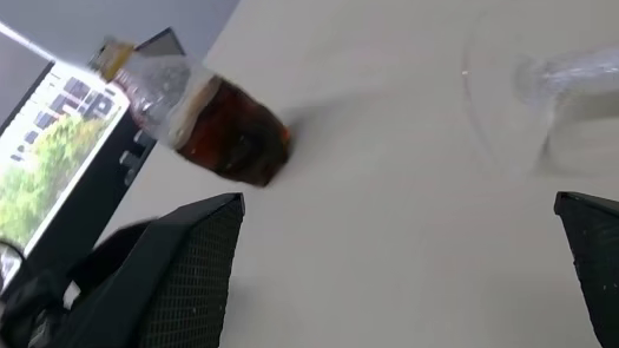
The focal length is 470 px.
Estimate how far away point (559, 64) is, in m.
0.201
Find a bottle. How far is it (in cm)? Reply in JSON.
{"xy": [186, 106], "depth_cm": 32.1}
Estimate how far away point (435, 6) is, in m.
0.334
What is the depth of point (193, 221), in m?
0.078
